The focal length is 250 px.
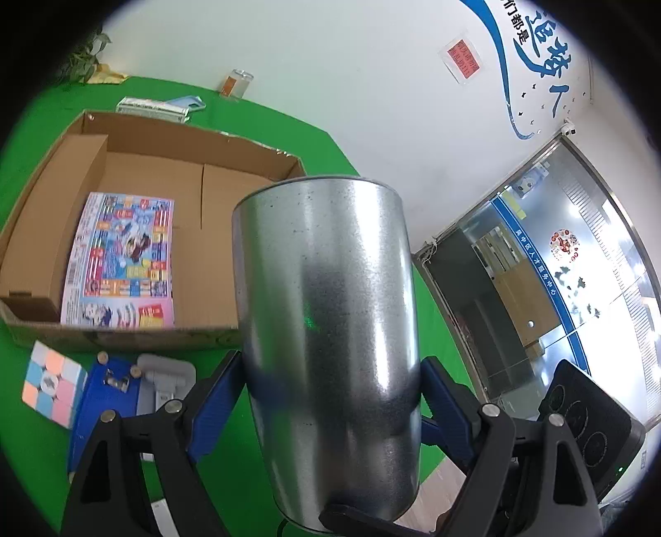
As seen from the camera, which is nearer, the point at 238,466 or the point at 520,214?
the point at 238,466

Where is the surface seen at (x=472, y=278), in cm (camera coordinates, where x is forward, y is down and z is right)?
(231.0, -6.1, 143.2)

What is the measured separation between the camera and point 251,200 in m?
0.09

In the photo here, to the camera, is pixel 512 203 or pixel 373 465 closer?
pixel 373 465

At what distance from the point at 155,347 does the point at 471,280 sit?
104.56 inches

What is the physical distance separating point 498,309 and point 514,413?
1133 mm

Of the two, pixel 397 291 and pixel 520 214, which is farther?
pixel 520 214

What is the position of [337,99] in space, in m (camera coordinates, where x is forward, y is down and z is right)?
(0.913, -0.817, 0.029)

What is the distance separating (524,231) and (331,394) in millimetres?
2565

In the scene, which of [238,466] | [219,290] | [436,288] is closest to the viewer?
[238,466]

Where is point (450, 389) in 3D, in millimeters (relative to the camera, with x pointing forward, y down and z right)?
(84, 40, 46)

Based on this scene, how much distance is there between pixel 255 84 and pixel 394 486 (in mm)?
1125

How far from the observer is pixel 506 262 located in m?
2.01

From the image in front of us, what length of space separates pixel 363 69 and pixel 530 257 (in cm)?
207.6

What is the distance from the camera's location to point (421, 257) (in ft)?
9.00

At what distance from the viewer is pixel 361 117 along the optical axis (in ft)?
3.40

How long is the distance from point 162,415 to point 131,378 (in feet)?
0.53

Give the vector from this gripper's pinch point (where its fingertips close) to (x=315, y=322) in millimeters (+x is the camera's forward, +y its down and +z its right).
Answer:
(-45, -22, -5)

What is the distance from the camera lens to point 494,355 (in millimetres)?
2099

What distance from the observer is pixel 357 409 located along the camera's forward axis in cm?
8.3

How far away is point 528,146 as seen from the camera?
144.5cm

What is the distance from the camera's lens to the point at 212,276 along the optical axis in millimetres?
305

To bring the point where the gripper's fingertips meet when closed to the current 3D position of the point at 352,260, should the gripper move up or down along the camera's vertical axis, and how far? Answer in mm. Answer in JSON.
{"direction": "up", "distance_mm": 43}

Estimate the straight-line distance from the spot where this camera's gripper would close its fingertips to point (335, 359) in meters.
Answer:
0.05

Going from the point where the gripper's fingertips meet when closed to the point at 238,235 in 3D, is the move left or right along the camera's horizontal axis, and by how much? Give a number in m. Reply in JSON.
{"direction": "left", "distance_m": 0.038}

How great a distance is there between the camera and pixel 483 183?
1.84 metres

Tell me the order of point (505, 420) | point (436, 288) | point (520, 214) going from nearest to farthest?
point (505, 420), point (520, 214), point (436, 288)
